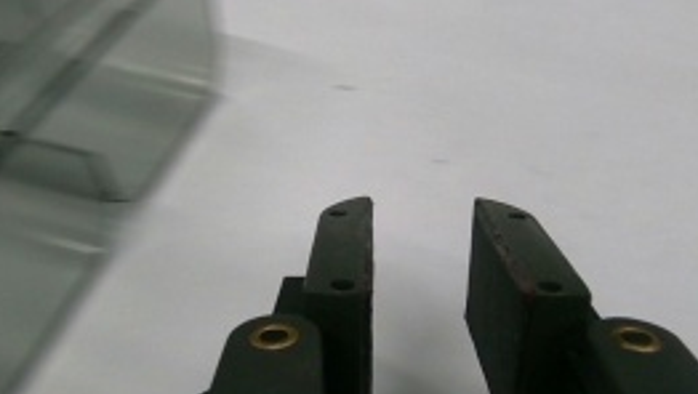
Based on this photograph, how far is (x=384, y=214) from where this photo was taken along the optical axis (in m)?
0.15

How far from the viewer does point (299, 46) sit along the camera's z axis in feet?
0.63

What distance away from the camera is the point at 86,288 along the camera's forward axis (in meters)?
0.13

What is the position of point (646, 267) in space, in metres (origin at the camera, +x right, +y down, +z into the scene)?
(0.074, 0.017, 0.139)

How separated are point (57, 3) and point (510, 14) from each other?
0.488ft

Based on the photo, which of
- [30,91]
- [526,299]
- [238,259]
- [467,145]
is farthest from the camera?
[467,145]

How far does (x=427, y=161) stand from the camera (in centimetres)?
16.1

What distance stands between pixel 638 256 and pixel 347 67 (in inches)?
4.02

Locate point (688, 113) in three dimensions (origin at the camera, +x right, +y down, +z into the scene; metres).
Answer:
(0.106, -0.026, 0.177)

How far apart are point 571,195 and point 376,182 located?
0.05 m

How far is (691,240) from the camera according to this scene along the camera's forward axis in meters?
0.14

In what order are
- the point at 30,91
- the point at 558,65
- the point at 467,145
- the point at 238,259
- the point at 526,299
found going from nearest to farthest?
the point at 526,299, the point at 30,91, the point at 238,259, the point at 467,145, the point at 558,65

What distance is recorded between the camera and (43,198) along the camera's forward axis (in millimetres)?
114

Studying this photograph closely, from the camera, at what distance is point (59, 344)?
123mm

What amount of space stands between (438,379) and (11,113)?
0.310 ft

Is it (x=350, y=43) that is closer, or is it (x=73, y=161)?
(x=73, y=161)

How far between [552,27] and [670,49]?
0.135ft

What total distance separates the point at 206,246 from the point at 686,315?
4.51 inches

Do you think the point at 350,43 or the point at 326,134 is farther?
the point at 350,43

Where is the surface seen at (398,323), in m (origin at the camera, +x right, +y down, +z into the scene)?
(0.011, 0.028, 0.127)

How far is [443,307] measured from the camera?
0.428 feet

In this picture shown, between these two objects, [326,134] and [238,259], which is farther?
[326,134]

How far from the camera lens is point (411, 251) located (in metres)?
0.14
